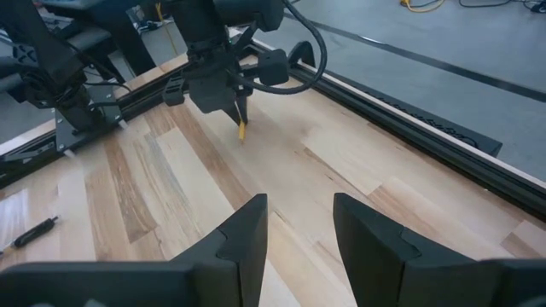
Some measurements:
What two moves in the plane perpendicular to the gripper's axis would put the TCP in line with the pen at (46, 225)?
left by 33.7 cm; down by 17.7 cm
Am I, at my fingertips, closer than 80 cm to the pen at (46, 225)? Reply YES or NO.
YES
